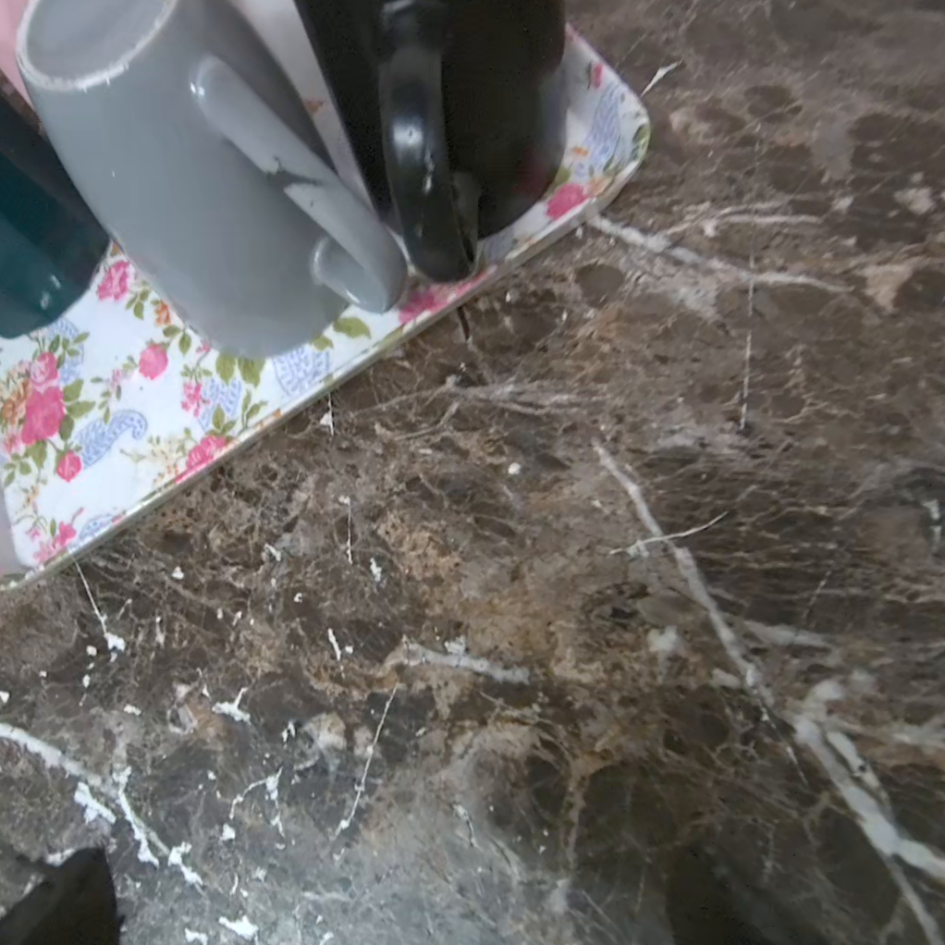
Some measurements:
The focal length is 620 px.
Question: Assuming x increases rightward, does the floral tray at (98,410) have a larger x-coordinate than the image's centre pixel?
[A] yes
[B] no
Answer: [B] no

Question: To keep a napkin apart from the floral tray at (98,410), which side of the photo, right or left, should it be placed on?
[A] right
[B] left
Answer: [A] right

Question: Suppose a camera move to centre the mug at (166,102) is too large. Which side of centre will the mug end up on, left or right?
[A] left
[B] right
Answer: [B] right

